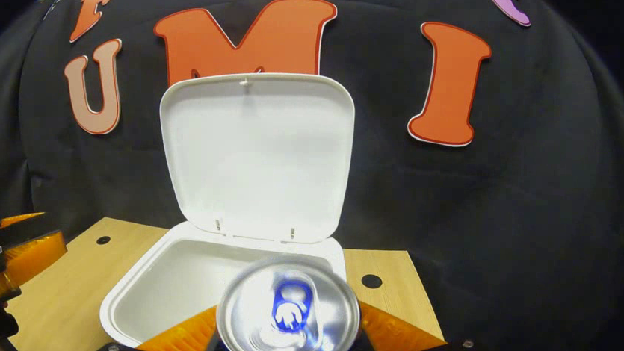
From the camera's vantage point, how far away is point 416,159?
1.487 feet

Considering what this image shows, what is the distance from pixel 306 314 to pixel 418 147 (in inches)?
16.81

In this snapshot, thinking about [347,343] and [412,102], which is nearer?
[347,343]

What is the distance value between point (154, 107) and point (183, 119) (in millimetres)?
315

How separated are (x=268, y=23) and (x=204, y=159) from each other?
29.8 cm

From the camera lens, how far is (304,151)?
22.0 cm

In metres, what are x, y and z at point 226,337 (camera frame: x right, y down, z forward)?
(-0.037, 0.083, 0.080)

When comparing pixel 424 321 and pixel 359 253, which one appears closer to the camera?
pixel 424 321

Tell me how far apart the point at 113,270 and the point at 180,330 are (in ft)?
2.00

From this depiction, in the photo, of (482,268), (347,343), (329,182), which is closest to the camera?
(347,343)

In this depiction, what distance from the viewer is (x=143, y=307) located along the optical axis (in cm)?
15.7

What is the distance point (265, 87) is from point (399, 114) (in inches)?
11.57

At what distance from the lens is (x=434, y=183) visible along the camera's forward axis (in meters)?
0.48

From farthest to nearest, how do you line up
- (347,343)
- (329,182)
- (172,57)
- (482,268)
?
1. (482,268)
2. (172,57)
3. (329,182)
4. (347,343)

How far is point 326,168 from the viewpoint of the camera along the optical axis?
0.22 metres

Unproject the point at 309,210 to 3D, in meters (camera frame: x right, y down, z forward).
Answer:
(-0.002, 0.041, 0.243)

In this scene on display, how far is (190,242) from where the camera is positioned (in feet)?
0.80

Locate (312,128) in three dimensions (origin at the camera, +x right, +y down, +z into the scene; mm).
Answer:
(1, -48, 210)

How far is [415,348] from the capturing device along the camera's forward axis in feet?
0.23

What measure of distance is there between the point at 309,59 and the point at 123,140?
48.8 centimetres

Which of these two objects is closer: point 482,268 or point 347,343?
point 347,343

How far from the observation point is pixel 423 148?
438mm

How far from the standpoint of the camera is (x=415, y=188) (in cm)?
49.2
